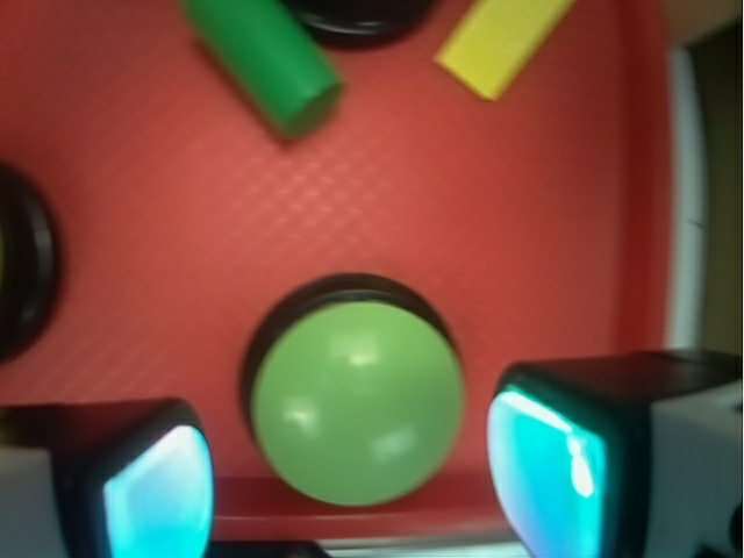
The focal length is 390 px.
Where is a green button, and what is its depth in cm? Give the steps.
Position in the image: (353, 400)
Opposite edges: (251, 403), (463, 403)
Size in pixels = 463 - 251 = 212 px
True size ≈ 7.4 cm
Distance = focal length * true size / size in pixels = 390 * 7.4 / 212 = 13.6 cm
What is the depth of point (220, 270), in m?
0.153
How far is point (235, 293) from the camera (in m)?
0.154
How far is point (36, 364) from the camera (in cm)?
14.4
